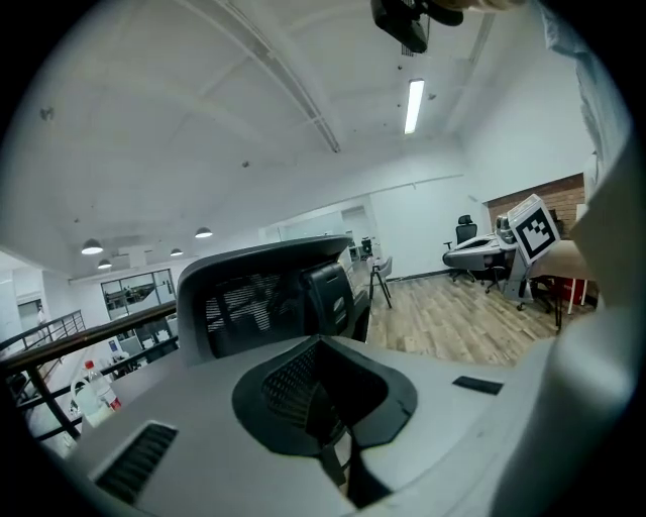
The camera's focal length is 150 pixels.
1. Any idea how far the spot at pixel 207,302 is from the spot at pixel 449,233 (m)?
About 3.823 meters, straight-line.
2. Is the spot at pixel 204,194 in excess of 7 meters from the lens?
no
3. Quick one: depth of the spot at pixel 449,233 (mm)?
It's about 2659 millimeters away.
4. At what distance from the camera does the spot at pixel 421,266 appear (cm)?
The depth is 304.3 centimeters.
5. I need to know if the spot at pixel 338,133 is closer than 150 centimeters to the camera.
no
